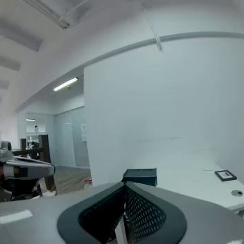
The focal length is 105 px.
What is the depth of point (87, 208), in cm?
6.1
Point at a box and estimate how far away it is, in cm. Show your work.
Position in the image: (140, 177)
Edge pixels: (122, 177), (156, 177)
Span in the image = 156 - 122 = 34 px
Real span ≈ 23.5 cm
Distance = focal length * real span / span in the image = 105 * 23.5 / 34 = 72.6 cm
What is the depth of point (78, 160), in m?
3.711
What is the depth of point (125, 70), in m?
1.051
